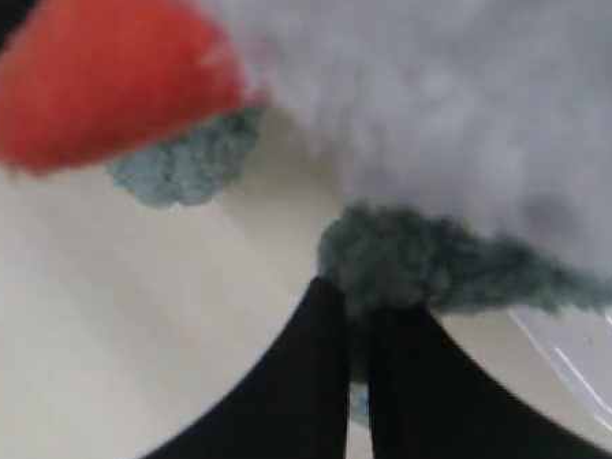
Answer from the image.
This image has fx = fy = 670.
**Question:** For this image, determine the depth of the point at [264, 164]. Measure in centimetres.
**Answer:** 22.1 cm

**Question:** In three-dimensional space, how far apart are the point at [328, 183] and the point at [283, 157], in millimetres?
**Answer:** 17 mm

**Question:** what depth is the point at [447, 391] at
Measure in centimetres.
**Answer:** 7.8 cm

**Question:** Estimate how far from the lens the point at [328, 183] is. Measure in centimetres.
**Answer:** 21.6 cm

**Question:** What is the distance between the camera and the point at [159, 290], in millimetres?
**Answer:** 236 mm

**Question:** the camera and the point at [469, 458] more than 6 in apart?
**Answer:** No

